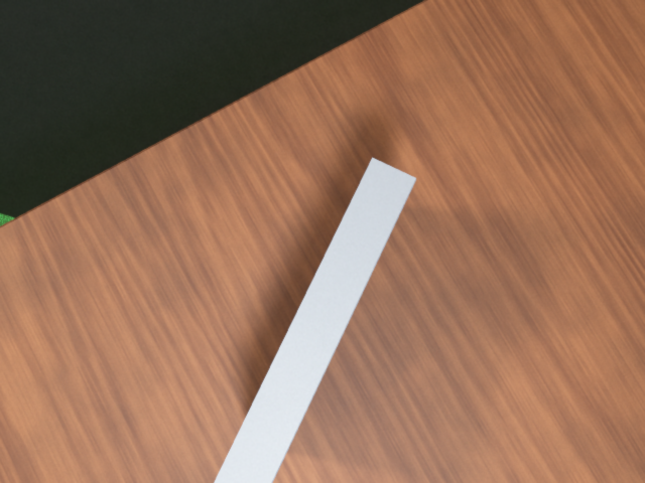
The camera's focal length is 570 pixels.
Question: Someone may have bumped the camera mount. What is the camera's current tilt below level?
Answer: about 83°

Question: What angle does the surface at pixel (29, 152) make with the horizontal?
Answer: about 90°

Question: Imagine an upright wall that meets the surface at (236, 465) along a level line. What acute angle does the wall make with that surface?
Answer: about 90°

